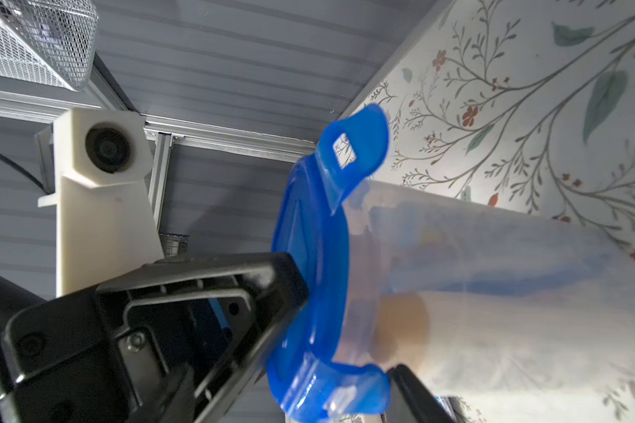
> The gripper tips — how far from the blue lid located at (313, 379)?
1.5cm
